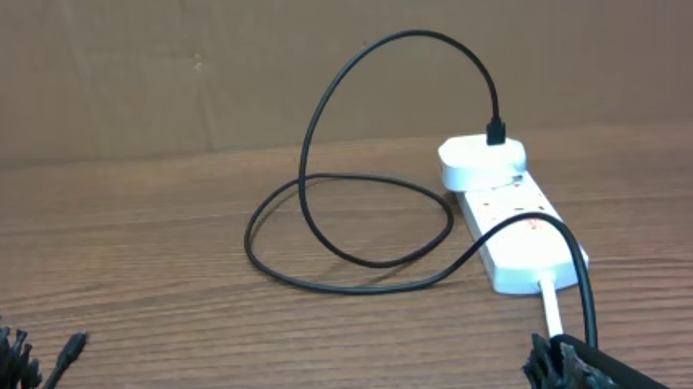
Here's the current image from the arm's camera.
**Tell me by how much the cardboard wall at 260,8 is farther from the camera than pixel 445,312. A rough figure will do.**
Roughly 8 inches farther from the camera.

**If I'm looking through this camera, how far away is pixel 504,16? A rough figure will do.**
Roughly 22 inches.

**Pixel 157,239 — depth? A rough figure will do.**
19 inches or so.

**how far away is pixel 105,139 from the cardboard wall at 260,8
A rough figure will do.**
The distance is about 10 inches.

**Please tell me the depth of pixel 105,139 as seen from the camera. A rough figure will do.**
The depth is 25 inches.

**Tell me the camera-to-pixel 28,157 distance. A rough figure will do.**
Roughly 26 inches from the viewpoint.

